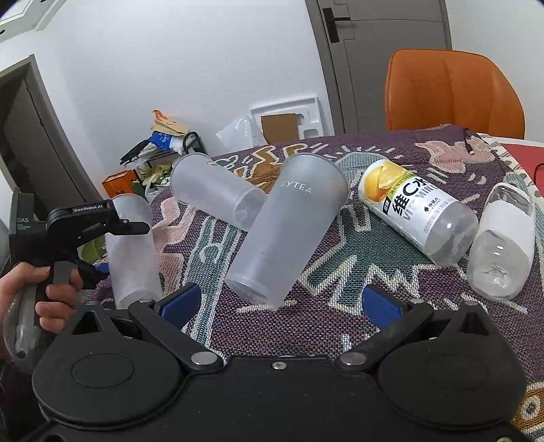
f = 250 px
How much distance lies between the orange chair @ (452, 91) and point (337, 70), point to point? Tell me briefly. About 95.8 cm.
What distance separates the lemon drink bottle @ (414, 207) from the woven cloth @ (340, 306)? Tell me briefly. Approximately 10.8 cm.
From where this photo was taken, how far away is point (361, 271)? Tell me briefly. Approximately 22.2 cm.
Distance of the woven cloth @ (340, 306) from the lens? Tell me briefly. Maybe 20.6 cm.
